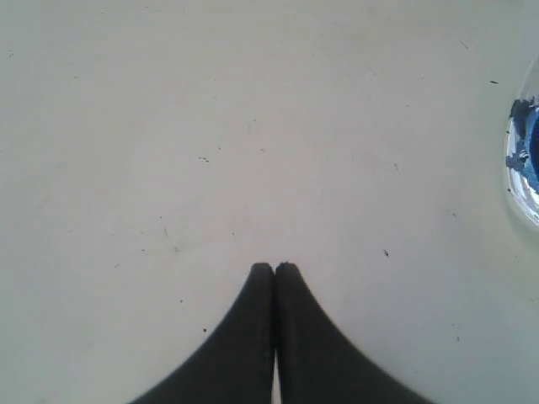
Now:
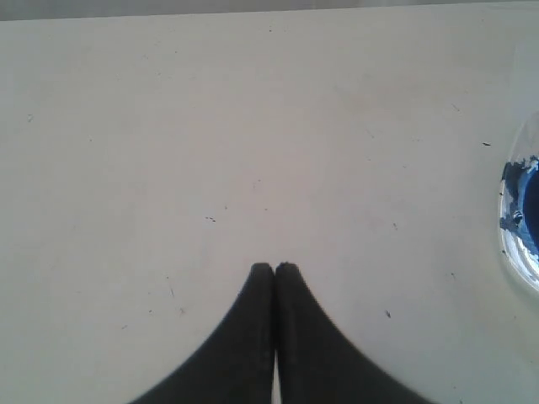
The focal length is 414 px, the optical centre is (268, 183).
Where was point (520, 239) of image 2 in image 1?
[525, 178]
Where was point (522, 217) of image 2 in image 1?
[528, 156]
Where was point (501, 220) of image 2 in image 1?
[507, 158]
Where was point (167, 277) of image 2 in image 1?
[159, 218]
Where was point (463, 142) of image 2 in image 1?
[470, 80]
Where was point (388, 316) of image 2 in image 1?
[386, 255]
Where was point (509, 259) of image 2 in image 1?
[515, 197]
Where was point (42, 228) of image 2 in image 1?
[27, 168]
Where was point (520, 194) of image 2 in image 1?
[528, 133]
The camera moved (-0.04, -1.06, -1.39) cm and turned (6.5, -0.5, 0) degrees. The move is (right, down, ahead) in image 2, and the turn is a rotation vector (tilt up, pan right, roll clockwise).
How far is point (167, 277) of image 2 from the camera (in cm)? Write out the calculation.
Same point in image 1: (159, 218)
Lens distortion: small
Without the rotation = (159, 218) rotated by (-6.5, 0.5, 0) degrees = (161, 266)
Disparity in y = 266 - 277 = -11 px
Pixels from centre = 266 - 183 = 83 px
Depth = (focal length * move down - pixels from centre * move ahead) / disparity = (414 * (-1.06) - 83 * (-1.39)) / (-11) = (-438.84 - (-115.37)) / (-11) = -323.47 / (-11) = 29.4 cm
